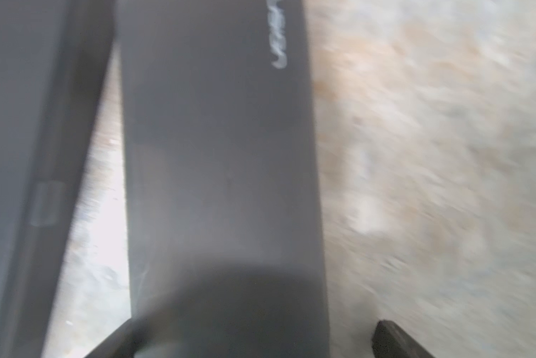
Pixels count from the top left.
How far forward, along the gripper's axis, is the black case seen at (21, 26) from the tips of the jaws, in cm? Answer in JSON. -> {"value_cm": 5.6}
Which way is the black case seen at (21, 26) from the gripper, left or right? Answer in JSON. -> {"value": "left"}
